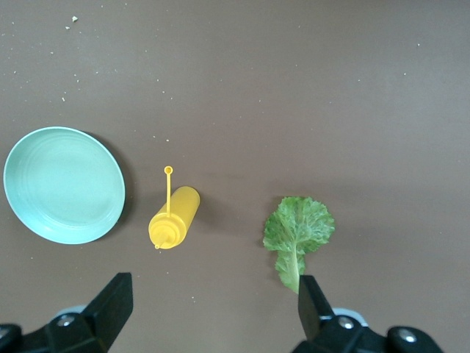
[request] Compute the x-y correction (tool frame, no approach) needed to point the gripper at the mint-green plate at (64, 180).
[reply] 28.2 centimetres to the left / 1.8 centimetres up
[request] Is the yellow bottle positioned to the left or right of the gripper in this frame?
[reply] left
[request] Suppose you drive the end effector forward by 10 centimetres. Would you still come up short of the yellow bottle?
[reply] yep
